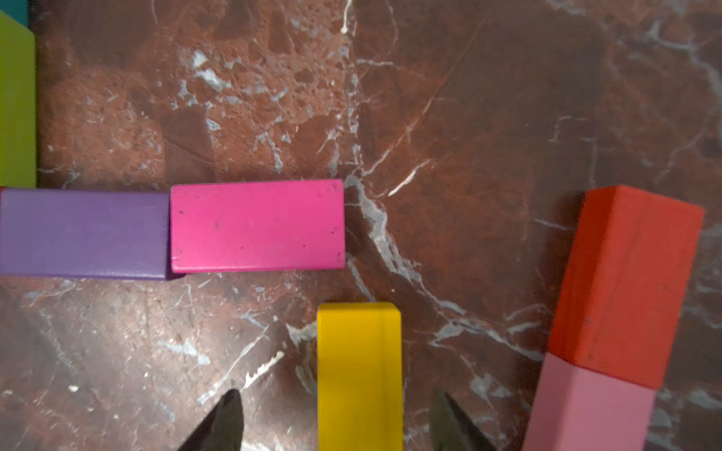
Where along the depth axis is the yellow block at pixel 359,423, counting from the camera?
approximately 0.101 metres
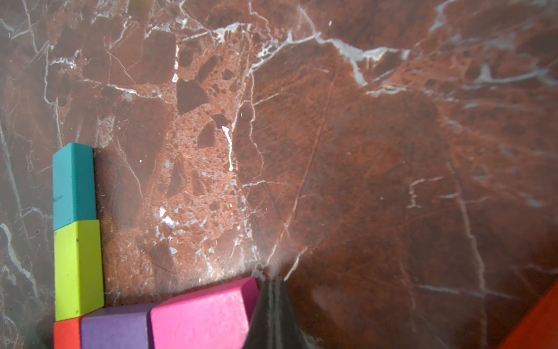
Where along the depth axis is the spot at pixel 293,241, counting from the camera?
approximately 0.098 metres
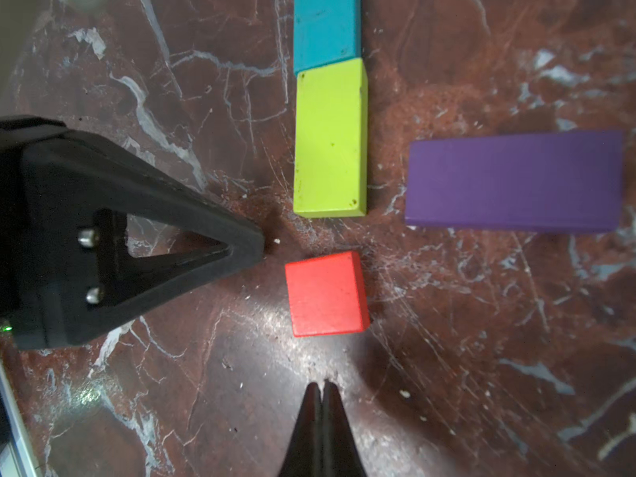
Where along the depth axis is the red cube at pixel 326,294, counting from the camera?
approximately 0.108 metres
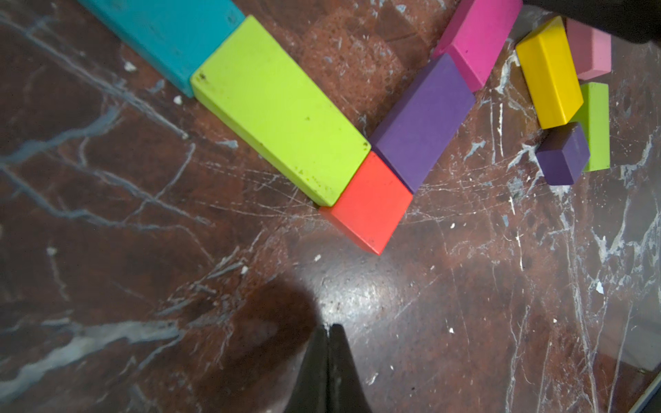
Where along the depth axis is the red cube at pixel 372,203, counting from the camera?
approximately 0.095 metres
